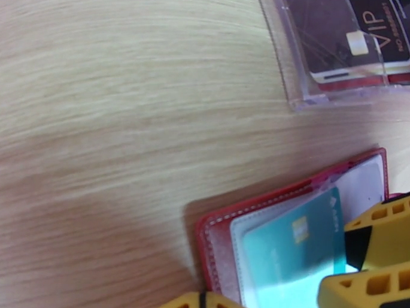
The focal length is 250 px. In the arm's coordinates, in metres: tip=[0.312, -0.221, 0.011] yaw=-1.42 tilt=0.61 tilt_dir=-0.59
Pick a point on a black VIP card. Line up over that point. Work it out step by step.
Black VIP card: pixel (365, 33)
Going straight down, the gripper lands at: (200, 296)
Gap right in the image ≈ 0.064 m
Gap up in the image ≈ 0.115 m
Image right, in the arm's axes = (cos(yaw), sin(yaw)) = (cos(-1.42), sin(-1.42)) = (0.150, -0.989)
Image up, in the arm's axes = (-sin(yaw), cos(yaw)) = (0.989, 0.150)
Move = gap right × image right + gap up × image up = 0.064 × (0.150, -0.989) + 0.115 × (0.989, 0.150) = (0.123, -0.046) m
Target = tip + move = (0.312, -0.221) + (0.123, -0.046) = (0.435, -0.267) m
Length of the move = √(0.123² + (-0.046)²) = 0.131 m
Lined up already (within 0.02 m)? 0.131 ≥ 0.02, so no
